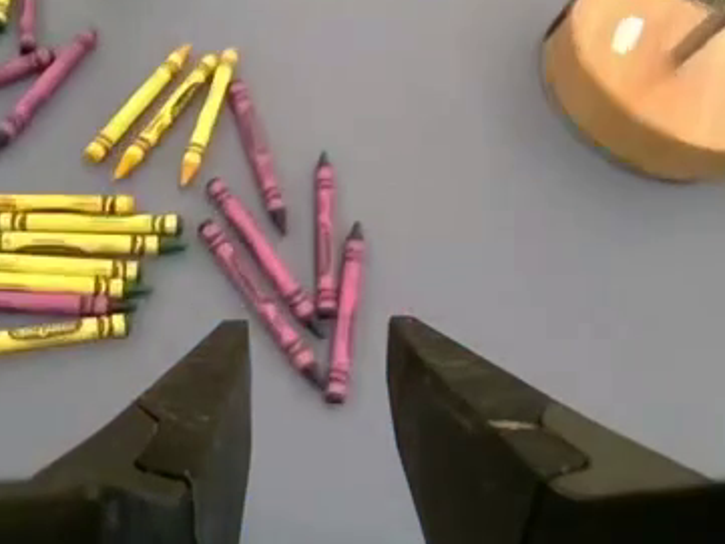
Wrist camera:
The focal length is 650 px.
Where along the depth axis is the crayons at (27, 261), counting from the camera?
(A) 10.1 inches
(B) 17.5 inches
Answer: (A)
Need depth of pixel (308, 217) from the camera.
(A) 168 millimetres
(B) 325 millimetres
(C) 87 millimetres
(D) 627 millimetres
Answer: (B)
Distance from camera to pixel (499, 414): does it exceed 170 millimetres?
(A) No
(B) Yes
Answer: (A)
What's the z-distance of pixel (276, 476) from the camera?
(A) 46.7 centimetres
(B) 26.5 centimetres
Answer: (B)
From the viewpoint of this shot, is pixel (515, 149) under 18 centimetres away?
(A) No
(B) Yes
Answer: (A)
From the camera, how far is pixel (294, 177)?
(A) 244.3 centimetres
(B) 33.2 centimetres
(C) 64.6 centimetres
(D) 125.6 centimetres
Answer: (B)
